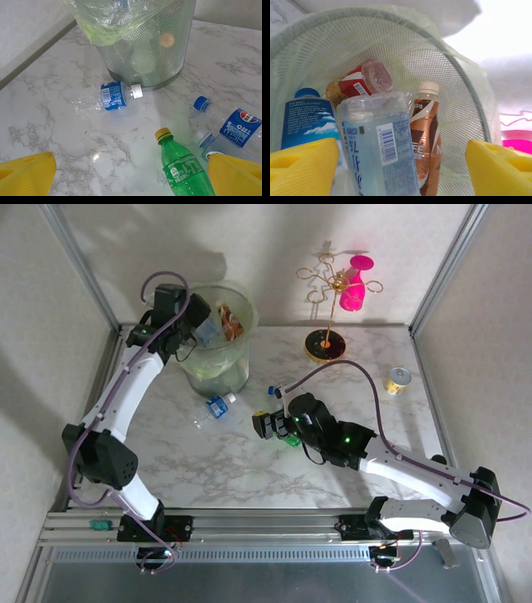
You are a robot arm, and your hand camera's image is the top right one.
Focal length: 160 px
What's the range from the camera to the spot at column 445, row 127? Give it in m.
0.247
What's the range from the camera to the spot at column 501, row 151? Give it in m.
0.074
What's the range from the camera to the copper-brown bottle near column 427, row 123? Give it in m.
0.223
